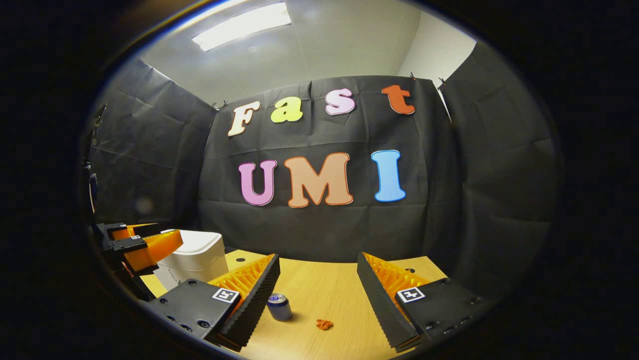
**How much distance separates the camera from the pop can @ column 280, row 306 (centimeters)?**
about 32.3 cm

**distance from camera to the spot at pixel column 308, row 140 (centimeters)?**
about 89.5 cm

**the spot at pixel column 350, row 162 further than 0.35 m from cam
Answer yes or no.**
yes

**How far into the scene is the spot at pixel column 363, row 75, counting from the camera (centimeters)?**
about 85.0 cm

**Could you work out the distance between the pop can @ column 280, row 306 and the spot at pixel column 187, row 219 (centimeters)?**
about 121.7 cm

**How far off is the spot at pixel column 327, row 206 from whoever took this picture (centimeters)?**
about 84.7 cm

